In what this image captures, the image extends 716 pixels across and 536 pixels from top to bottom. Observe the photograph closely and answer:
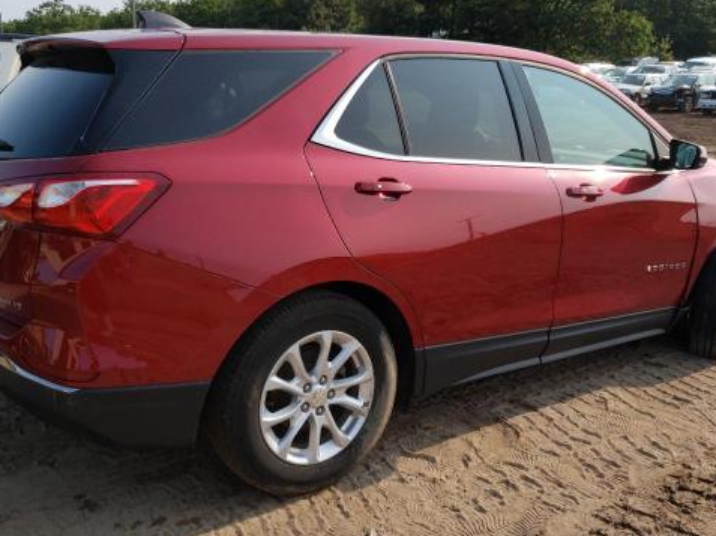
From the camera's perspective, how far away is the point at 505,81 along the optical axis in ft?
12.3

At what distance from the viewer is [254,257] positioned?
2.76m

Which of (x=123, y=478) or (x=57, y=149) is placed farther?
(x=123, y=478)

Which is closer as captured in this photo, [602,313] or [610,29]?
[602,313]

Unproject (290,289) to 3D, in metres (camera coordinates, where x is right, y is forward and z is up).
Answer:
(-0.24, 2.85, -0.07)

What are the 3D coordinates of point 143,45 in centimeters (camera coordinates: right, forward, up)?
(-74, 282, 77)

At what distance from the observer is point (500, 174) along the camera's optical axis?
354 centimetres

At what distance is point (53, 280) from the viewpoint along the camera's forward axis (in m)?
2.57

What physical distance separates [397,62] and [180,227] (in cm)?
126

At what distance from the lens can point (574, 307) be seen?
12.8 ft

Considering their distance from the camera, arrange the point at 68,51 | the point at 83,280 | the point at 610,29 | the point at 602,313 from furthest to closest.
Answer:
the point at 610,29
the point at 602,313
the point at 68,51
the point at 83,280

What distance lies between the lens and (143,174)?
2621 millimetres

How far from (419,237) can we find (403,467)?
973 mm

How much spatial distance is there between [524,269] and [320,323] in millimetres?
1110

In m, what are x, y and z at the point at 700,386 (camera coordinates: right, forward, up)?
(1.83, 4.35, -0.63)

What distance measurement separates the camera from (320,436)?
10.2 feet

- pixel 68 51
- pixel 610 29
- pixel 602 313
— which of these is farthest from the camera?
pixel 610 29

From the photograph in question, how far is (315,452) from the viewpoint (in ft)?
10.1

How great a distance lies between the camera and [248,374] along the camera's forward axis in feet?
9.27

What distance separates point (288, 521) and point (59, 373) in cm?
100

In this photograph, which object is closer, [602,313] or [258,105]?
[258,105]

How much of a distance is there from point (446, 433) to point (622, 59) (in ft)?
198

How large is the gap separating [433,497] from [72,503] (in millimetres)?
1362
